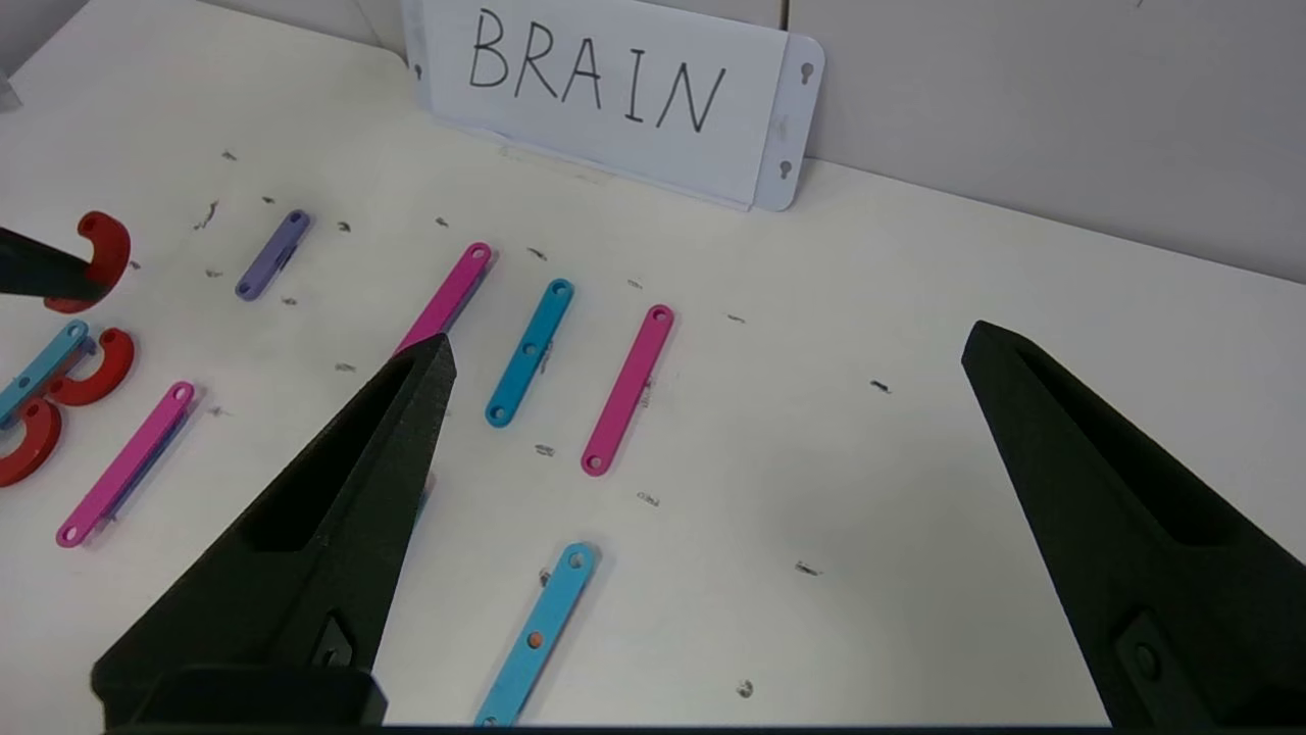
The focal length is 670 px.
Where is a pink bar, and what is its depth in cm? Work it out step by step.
Location: (614, 420)
Edge pixels: (590, 475), (664, 306)
Span in the image = √((664 − 590)² + (475 − 306)²) = 184 px
Physical span ≈ 13.0 cm
Depth = focal length × physical span ÷ span in the image = 670 × 13.0 ÷ 184 = 47.3 cm
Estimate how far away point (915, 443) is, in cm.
41.3
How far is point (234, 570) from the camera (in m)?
0.08
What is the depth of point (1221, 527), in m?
0.08
